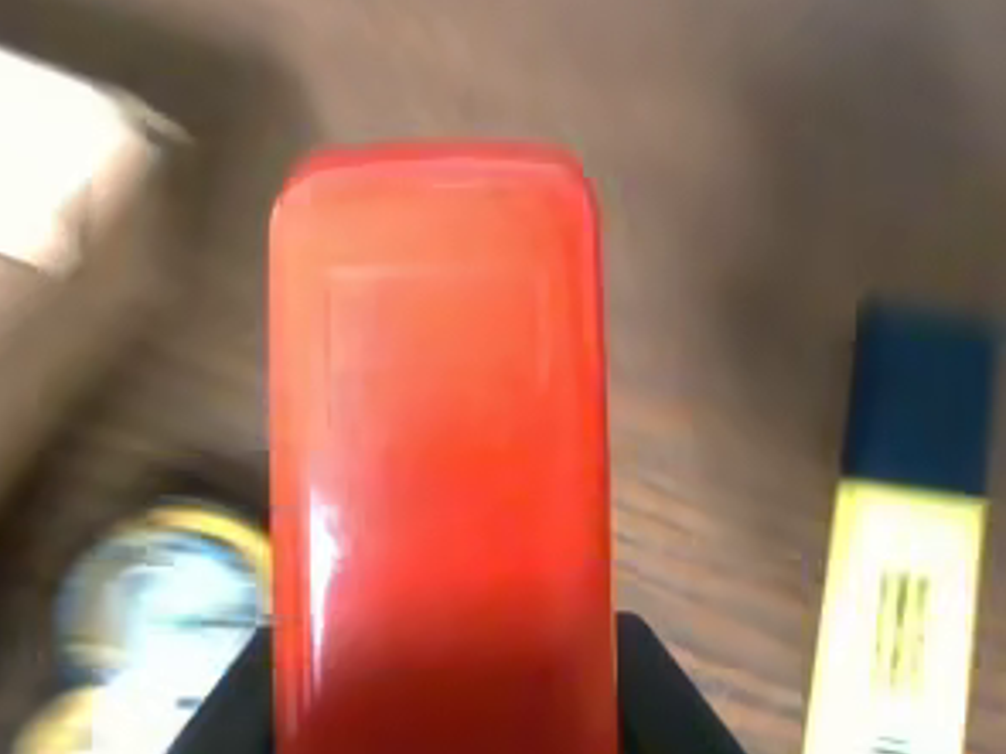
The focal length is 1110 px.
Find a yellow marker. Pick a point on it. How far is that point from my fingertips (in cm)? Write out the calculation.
Where the fingertips would meet: at (461, 702), depth: about 9.5 cm
Yellow marker: at (895, 643), depth: about 18.6 cm
Forward = object depth - fingertip depth = 18.6 - 9.5 = 9.1 cm
Right of the fingertips: about 7.3 cm
Down from the fingertips: about 2.4 cm
Distance = sqrt(forward^2 + right^2 + down^2) = sqrt(9.1^2 + 7.3^2 + 2.4^2) = 11.9 cm
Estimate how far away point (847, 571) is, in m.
0.189
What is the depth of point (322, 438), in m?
0.064
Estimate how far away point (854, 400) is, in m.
0.197
